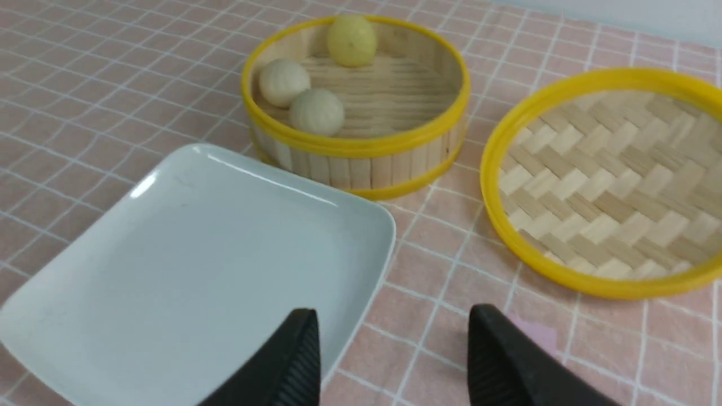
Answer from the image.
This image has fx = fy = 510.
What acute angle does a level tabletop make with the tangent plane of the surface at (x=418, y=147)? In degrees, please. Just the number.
87
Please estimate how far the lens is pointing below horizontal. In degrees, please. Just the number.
46
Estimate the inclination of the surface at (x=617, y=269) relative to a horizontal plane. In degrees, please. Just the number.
12
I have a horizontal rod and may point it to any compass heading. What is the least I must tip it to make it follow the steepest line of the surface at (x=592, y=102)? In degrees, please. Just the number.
33
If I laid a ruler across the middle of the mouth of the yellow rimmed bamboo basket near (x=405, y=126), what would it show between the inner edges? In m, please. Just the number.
0.214
